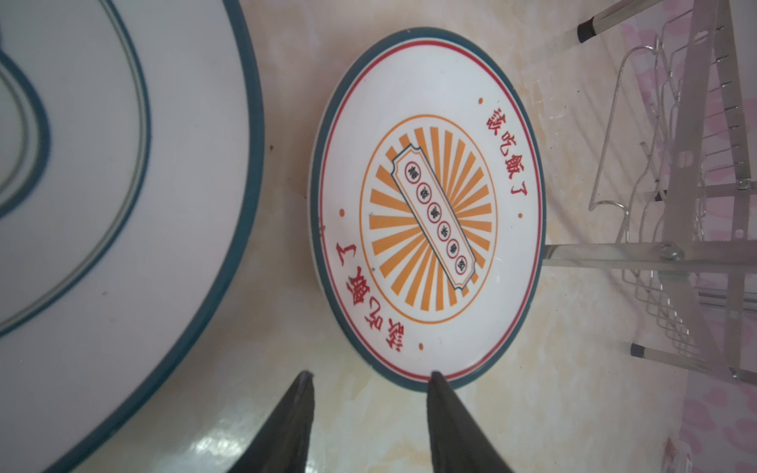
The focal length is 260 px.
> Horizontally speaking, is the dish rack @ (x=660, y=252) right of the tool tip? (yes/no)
Yes
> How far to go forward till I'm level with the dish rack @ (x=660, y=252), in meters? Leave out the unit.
0.061
